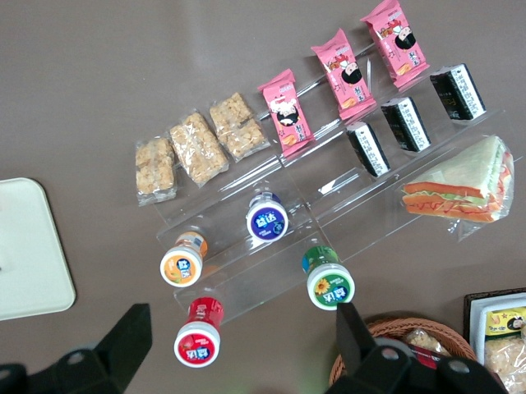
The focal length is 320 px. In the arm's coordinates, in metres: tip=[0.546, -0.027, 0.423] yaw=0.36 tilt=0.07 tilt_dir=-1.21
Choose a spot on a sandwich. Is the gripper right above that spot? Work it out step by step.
Sandwich: pixel (470, 186)
Where the gripper would land: (262, 180)
Error right in the picture ≈ 0.227 m
Error up in the picture ≈ 0.022 m
Picture right, in the arm's axes = (cos(yaw), sin(yaw)) = (cos(0.36), sin(0.36)) = (0.936, 0.352)
Picture up, in the arm's axes = (-sin(yaw), cos(yaw)) = (-0.352, 0.936)
Move = error right × picture right + error up × picture up = 0.227 × (0.936, 0.352) + 0.022 × (-0.352, 0.936) = (0.205, 0.100) m
Target = tip + move = (0.546, -0.027) + (0.205, 0.100) = (0.751, 0.073) m
Distance to move = √(0.205² + 0.100²) = 0.228 m
Lined up (within 0.02 m)? 0.228 ≥ 0.02, so no
